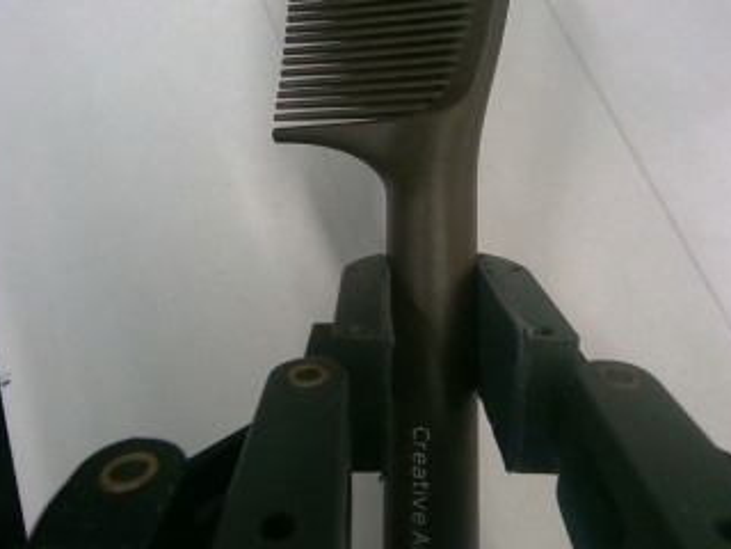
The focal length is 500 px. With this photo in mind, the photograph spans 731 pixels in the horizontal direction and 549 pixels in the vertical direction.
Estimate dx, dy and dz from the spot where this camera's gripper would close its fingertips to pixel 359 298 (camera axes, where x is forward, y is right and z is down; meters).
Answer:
(-0.030, -0.014, -0.002)

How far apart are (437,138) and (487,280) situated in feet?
0.086

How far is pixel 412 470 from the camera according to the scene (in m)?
0.082

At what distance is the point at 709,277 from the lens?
0.471ft

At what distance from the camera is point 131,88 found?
16.7cm

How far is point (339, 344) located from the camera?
0.073 meters

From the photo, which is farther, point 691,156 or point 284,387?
point 691,156

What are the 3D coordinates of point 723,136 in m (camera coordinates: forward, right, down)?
(0.155, 0.116, -0.045)

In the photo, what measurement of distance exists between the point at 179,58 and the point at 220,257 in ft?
0.238

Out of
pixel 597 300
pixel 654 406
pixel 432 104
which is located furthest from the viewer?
pixel 597 300

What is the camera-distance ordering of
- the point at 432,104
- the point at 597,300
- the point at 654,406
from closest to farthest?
the point at 654,406, the point at 432,104, the point at 597,300

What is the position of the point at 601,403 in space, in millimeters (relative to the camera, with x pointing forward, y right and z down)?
(62, 30, 17)

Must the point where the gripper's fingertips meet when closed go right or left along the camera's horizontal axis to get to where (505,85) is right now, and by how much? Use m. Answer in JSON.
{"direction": "right", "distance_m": 0.033}

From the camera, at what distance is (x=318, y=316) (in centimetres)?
14.5

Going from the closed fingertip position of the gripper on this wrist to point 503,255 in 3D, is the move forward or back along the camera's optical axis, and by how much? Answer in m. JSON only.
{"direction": "forward", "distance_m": 0.036}

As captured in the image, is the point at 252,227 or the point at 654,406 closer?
the point at 654,406

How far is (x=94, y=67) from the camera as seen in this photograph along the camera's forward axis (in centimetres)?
16.9

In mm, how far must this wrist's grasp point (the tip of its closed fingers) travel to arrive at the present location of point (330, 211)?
54

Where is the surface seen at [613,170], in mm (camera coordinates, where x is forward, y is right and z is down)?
(153, 78, -33)

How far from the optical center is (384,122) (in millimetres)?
88

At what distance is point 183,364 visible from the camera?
14.3 centimetres

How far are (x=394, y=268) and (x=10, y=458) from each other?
130mm

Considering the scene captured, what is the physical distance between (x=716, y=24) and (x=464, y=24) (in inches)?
5.34

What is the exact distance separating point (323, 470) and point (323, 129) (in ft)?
0.200

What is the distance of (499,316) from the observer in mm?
78

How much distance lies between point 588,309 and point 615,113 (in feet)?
0.220
